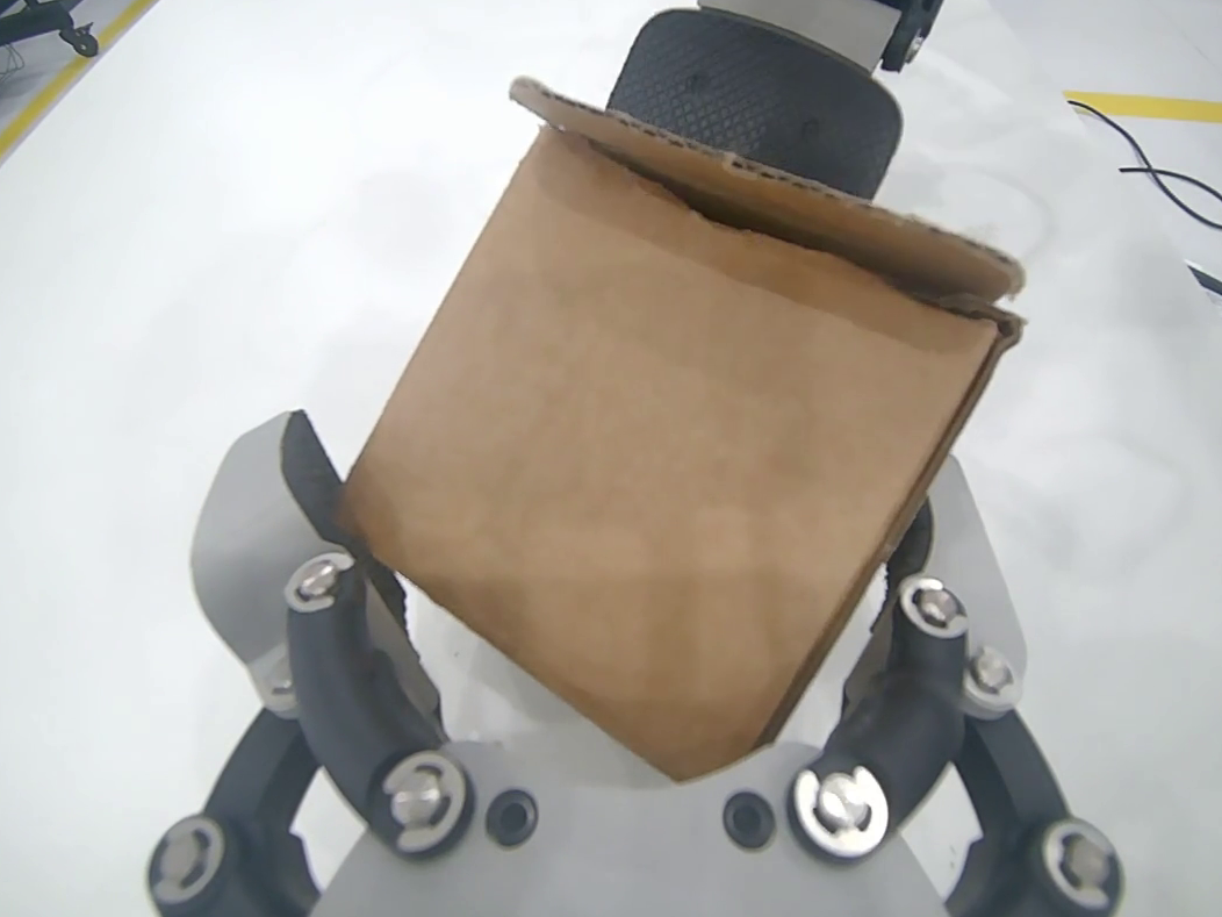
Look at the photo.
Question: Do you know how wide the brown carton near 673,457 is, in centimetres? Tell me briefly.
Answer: The brown carton near 673,457 is roughly 8.4 centimetres across.

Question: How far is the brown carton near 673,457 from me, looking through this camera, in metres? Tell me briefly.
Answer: The brown carton near 673,457 is at a depth of 0.089 metres.

